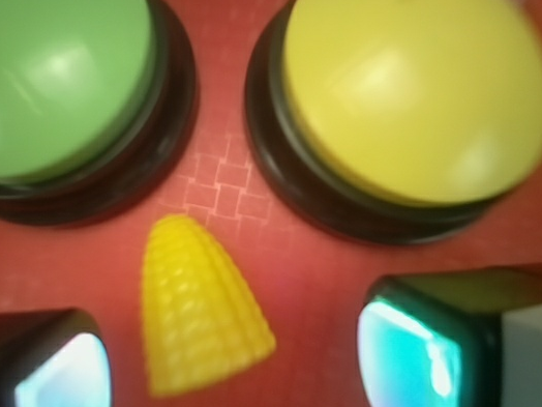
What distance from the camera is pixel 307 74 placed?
79 millimetres

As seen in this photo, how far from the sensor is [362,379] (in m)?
0.10

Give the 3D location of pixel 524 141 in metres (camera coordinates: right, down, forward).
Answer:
(0.059, -0.014, 0.080)

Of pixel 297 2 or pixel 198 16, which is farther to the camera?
pixel 198 16

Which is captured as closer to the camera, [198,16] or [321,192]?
[321,192]

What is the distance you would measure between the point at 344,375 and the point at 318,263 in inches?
1.33

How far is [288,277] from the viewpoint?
0.341ft

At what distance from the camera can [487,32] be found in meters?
0.08

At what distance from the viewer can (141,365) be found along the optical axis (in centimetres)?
9.6

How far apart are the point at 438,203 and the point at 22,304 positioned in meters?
0.12

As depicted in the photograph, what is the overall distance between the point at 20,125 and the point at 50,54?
19mm

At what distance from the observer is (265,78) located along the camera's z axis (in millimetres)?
91

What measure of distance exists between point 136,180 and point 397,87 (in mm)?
70

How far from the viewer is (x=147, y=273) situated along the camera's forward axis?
0.08m

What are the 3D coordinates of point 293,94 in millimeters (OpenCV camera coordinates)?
(5, -25, 80)

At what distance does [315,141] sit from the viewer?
0.08 m

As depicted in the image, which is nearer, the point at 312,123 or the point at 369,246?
the point at 312,123

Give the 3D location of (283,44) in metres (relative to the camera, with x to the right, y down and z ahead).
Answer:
(0.003, -0.041, 0.087)

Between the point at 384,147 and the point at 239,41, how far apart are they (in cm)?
6.7

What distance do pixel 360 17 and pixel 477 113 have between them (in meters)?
0.03

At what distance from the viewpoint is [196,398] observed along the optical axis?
0.313 feet
